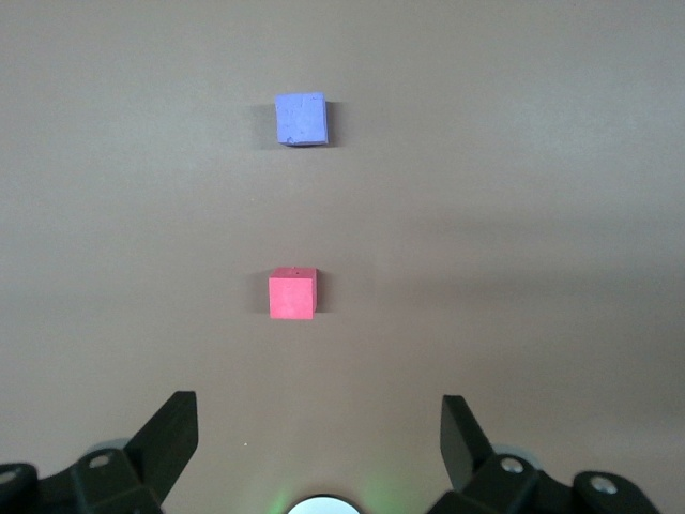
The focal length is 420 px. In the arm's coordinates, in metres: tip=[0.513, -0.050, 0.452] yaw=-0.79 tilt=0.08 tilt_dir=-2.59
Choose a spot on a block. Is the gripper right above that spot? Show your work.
Block: at (301, 111)
Where the gripper would land: (344, 251)
Gap right in the picture ≈ -0.050 m
Gap up in the picture ≈ 0.187 m
Picture right, in the arm's axes = (cos(yaw), sin(yaw)) = (cos(-0.79), sin(-0.79)) = (0.704, -0.710)
Picture up, in the arm's axes = (-sin(yaw), cos(yaw)) = (0.710, 0.704)
Move = gap right * picture right + gap up * picture up = -0.050 * (0.704, -0.710) + 0.187 * (0.710, 0.704) = (0.098, 0.167) m
Goal = tip + move = (0.513, -0.050) + (0.098, 0.167) = (0.611, 0.117) m
Length of the move = sqrt(0.098^2 + 0.167^2) = 0.194 m
Lined up (within 0.02 m)? 0.194 >= 0.02, so no
